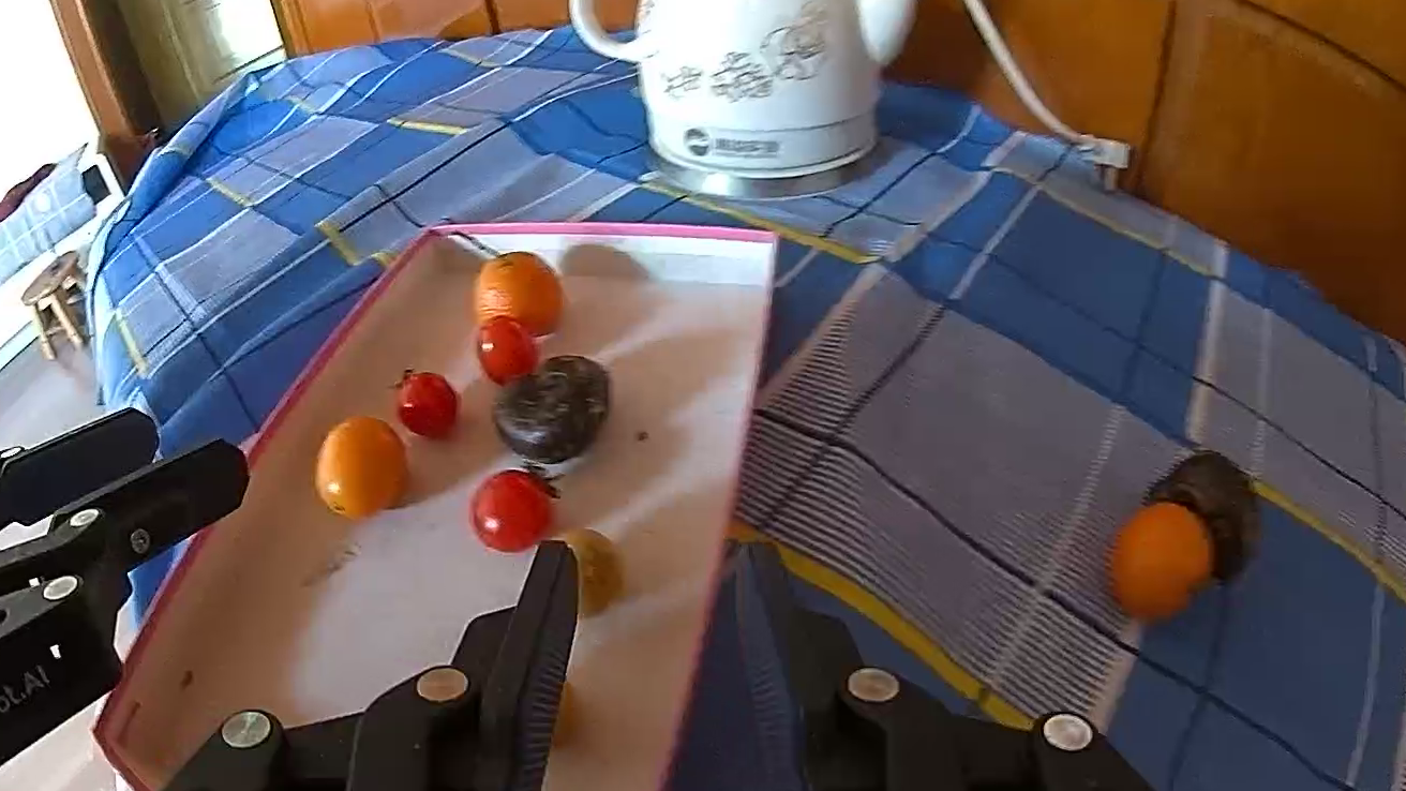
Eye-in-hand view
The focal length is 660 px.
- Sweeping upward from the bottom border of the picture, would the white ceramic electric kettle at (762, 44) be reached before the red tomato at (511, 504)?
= no
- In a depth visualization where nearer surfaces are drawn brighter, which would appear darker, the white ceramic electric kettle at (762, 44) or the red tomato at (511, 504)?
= the white ceramic electric kettle
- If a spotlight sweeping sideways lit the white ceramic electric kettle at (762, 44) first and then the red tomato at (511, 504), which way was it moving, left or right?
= left
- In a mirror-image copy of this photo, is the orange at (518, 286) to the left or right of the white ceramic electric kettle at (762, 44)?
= right
